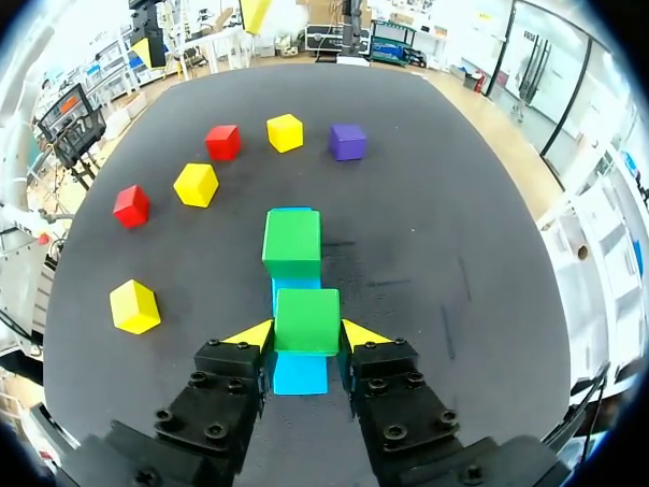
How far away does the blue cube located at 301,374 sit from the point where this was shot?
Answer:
4.3 inches
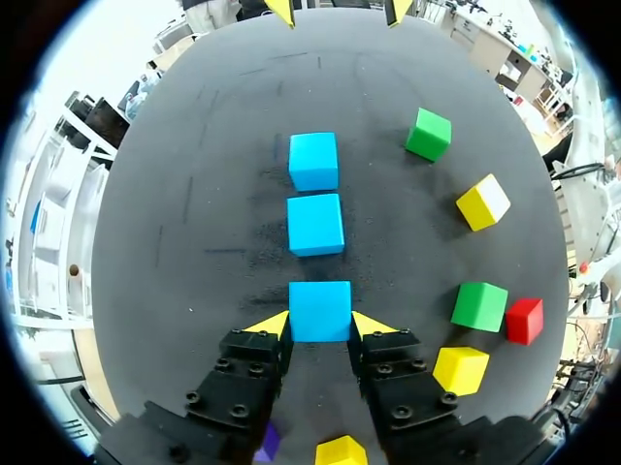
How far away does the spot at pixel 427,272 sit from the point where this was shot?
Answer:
5.1 inches
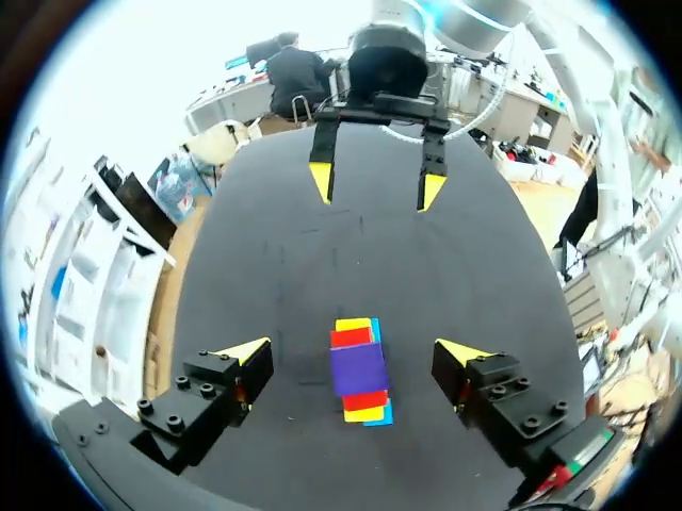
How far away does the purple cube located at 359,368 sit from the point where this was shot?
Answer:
5.7 inches
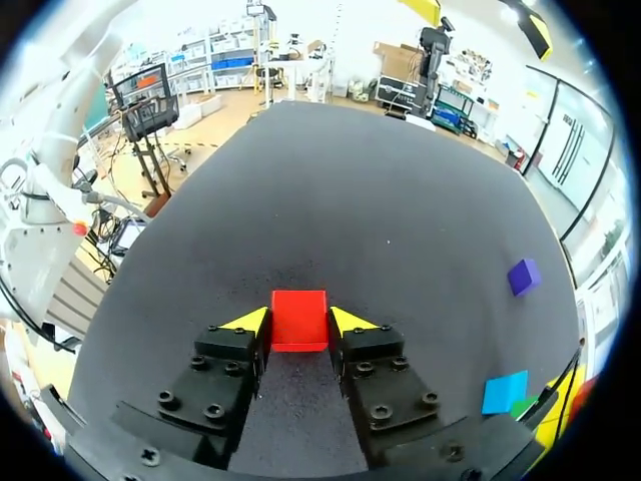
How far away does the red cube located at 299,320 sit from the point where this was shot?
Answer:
4.0 inches
